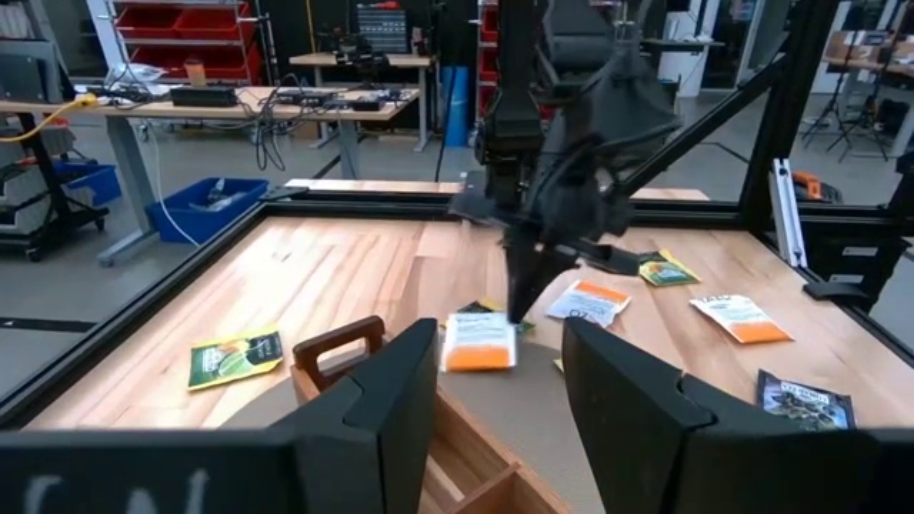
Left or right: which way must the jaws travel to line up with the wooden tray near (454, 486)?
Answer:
left
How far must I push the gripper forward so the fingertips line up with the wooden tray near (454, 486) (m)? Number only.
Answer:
0.128
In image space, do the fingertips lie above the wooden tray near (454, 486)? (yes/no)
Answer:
yes
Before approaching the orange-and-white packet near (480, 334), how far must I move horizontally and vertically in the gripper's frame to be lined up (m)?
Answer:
right: 0.007, down: 0.158
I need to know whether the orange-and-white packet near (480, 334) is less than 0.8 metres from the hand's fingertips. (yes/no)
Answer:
yes
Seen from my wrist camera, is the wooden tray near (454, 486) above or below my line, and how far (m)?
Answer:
down: 0.177
